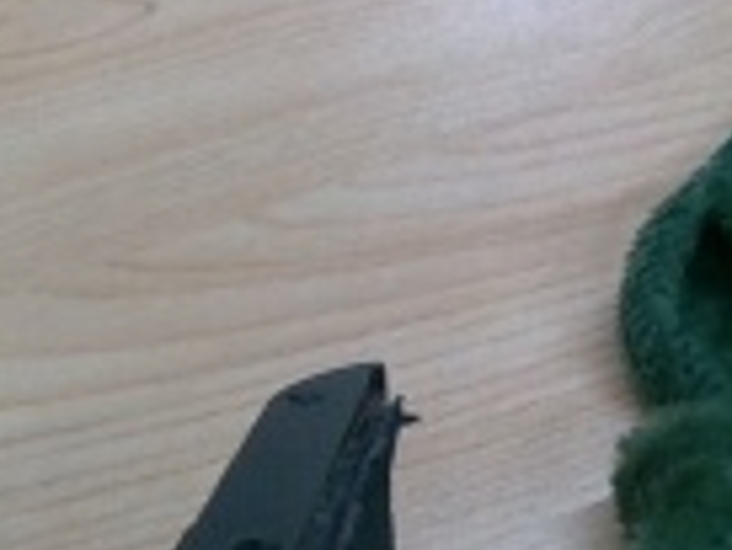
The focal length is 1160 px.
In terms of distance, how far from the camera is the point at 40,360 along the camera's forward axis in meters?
0.165

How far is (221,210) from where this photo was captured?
18.2 cm

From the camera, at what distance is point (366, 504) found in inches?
3.44

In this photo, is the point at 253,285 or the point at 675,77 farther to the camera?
the point at 675,77

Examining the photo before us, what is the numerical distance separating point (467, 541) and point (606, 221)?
0.060m

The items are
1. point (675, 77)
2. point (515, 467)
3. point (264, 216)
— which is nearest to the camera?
point (515, 467)

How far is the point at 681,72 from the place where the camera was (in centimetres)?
20.2

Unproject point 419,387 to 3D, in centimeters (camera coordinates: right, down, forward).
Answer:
(0.8, 1.6, 16.4)

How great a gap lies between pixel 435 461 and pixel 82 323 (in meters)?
0.054

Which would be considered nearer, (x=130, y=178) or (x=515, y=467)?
(x=515, y=467)

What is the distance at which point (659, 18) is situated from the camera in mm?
210

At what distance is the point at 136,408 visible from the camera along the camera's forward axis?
0.161 meters

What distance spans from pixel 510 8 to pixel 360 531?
0.471 feet

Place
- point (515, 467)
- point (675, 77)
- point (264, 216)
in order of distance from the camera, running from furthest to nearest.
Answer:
1. point (675, 77)
2. point (264, 216)
3. point (515, 467)

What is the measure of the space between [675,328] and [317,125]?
2.69 inches

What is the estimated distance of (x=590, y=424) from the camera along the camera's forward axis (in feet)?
0.527

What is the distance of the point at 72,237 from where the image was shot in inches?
7.00

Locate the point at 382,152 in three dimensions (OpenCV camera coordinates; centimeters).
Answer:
(0.3, -1.9, 18.9)

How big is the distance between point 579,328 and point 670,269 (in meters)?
0.017

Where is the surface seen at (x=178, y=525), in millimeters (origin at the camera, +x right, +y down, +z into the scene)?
(-24, 33, 151)

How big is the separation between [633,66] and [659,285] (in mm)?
57

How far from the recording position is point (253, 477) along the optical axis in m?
0.083

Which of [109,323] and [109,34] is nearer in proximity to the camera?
[109,323]
